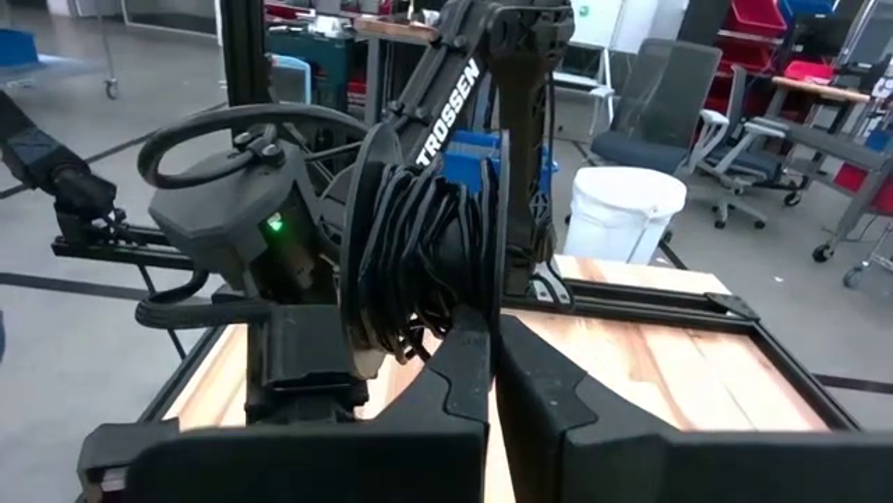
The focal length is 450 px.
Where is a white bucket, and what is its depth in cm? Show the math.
Pixel: (628, 200)
Edge pixels: (571, 206), (669, 221)
Span in pixels = sqrt((669 - 571)^2 + (221 - 206)^2) = 99 px
Physical span ≈ 37.7 cm
Distance = focal length * physical span / span in pixels = 450 * 37.7 / 99 = 171.4 cm
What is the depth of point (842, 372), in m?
1.912
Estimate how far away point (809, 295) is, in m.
2.472
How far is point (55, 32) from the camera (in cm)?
431.7
